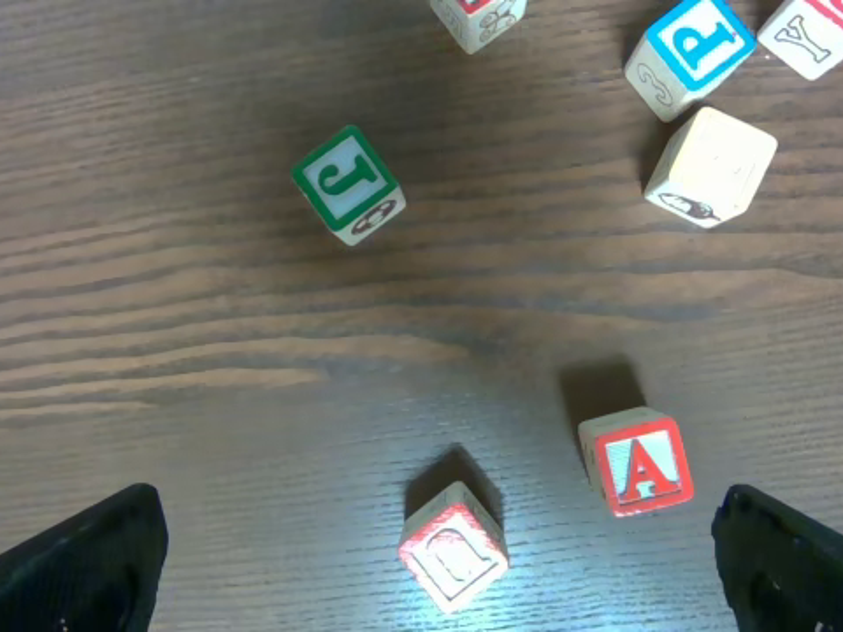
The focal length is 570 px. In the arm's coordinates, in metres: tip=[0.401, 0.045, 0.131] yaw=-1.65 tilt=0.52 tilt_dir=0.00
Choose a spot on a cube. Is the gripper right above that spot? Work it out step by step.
Cube: pixel (638, 466)
Going straight down, the gripper lands at: (445, 422)
Offset right in the picture ~ 0.069 m
Offset up in the picture ~ -0.011 m
Picture right, in the arm's axes = (cos(yaw), sin(yaw)) = (cos(-1.65), sin(-1.65)) = (-0.079, -0.997)
Picture up, in the arm's axes = (-sin(yaw), cos(yaw)) = (0.997, -0.079)
Move = offset right * picture right + offset up * picture up = 0.069 * (-0.079, -0.997) + (-0.011) * (0.997, -0.079) = (-0.016, -0.068) m
Target = tip + move = (0.401, 0.045) + (-0.016, -0.068) = (0.385, -0.023) m
Length of the move = sqrt((-0.016)**2 + (-0.068)**2) = 0.070 m
Lined up (within 0.02 m)? 0.070 >= 0.02, so no
